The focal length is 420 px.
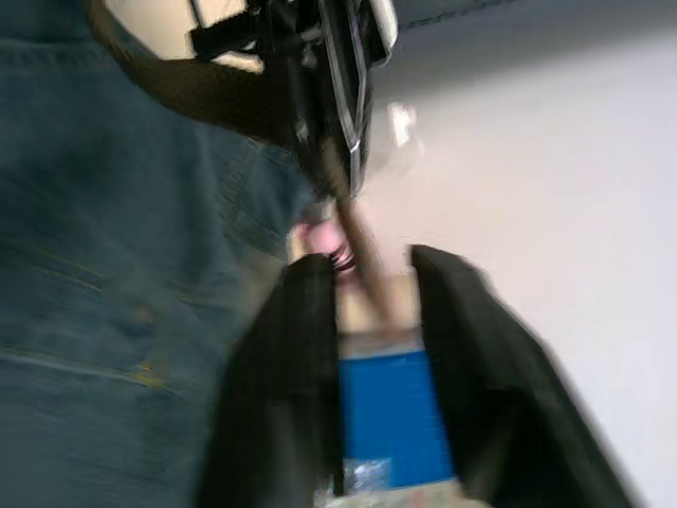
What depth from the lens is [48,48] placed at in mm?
196

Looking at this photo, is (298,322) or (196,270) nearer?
(298,322)

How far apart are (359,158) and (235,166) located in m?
0.231

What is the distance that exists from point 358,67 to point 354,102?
0.011 m

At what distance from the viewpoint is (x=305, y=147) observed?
5.09 inches

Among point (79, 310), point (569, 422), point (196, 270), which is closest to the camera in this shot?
point (569, 422)

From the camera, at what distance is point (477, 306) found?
0.069 meters

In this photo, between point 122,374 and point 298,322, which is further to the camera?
point 122,374

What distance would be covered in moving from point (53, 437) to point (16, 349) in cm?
3.9

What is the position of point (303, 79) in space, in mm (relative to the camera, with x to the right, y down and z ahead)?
(-11, -53, 131)

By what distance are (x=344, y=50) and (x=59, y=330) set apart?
0.525 feet

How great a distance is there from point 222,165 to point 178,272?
0.103 metres

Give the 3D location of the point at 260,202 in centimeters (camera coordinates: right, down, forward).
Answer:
(-6.8, -4.2, 37.2)

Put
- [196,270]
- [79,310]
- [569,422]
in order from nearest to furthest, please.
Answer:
[569,422] → [79,310] → [196,270]

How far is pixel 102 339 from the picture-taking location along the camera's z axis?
7.66 inches

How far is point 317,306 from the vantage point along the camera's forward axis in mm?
73

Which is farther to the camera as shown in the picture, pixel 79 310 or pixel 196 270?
pixel 196 270

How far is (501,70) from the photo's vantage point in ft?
2.671

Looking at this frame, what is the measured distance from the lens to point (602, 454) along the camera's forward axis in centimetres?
5.5

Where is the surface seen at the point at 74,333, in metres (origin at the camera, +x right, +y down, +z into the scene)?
(-0.115, 0.037, 0.181)

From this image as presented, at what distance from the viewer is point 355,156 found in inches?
5.16

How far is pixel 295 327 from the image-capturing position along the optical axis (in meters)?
0.067
